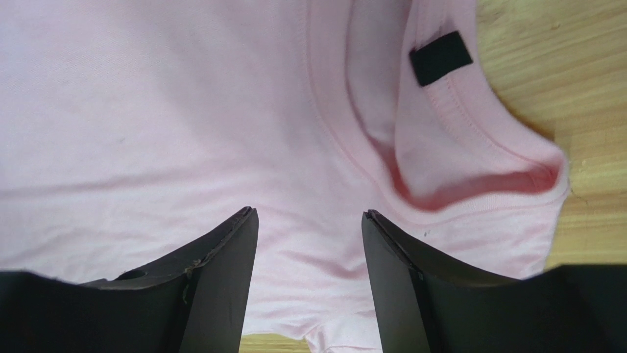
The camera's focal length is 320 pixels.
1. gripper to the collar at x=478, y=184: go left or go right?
right
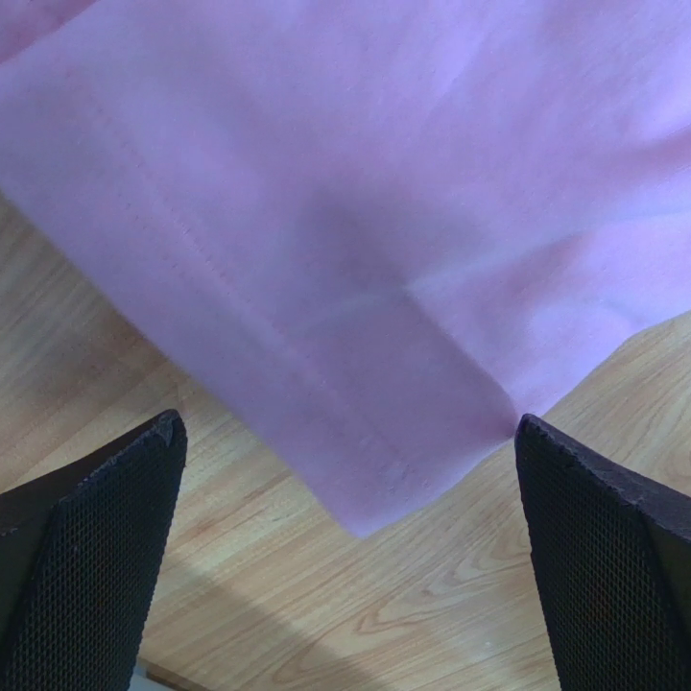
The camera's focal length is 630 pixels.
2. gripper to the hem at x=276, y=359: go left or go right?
left
